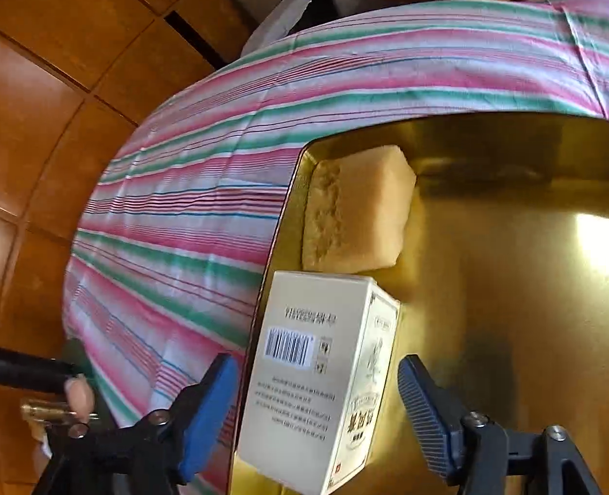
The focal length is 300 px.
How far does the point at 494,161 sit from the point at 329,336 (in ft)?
0.463

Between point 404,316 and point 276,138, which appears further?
point 276,138

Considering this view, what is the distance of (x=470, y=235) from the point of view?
0.506 ft

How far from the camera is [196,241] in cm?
28.5

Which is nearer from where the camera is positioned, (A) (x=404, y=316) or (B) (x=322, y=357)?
(B) (x=322, y=357)

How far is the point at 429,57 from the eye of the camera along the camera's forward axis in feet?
0.730

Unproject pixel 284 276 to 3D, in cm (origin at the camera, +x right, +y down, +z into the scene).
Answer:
(-0.9, 1.4, 13.7)

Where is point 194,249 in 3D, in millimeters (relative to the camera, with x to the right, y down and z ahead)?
(-108, 1, 281)

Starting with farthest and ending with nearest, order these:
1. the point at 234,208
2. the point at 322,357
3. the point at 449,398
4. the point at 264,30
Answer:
the point at 264,30 > the point at 234,208 > the point at 322,357 > the point at 449,398

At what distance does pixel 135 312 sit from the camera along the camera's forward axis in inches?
11.98

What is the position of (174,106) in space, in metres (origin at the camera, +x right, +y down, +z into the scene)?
(-0.258, -0.286, 0.508)

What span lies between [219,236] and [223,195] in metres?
0.047

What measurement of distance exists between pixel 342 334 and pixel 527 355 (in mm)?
101

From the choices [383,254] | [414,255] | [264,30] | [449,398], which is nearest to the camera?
[449,398]

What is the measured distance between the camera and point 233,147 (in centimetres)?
31.5

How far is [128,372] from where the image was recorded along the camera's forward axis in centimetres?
27.1

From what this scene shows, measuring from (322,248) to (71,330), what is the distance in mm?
518

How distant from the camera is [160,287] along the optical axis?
291mm

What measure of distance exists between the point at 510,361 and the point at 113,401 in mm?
385

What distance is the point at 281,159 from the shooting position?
0.864ft

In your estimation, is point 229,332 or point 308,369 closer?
point 308,369

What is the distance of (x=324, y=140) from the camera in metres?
0.173

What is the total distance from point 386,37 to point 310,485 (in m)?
0.383
